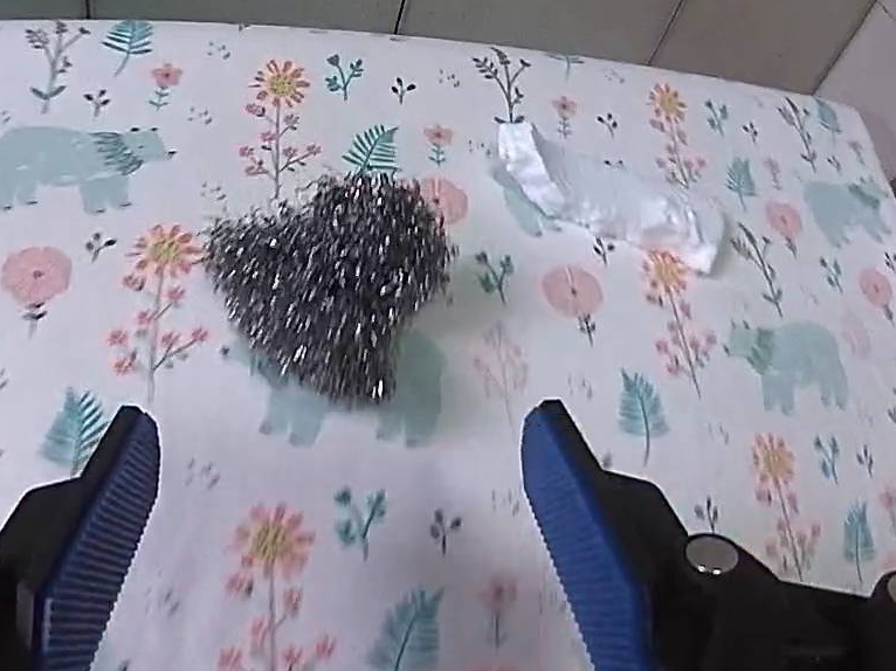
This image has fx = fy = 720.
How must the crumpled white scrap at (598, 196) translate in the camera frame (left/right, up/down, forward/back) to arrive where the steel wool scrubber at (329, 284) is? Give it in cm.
9.7 cm to the left, 2.7 cm down, 6.8 cm back
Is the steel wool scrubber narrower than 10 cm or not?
yep
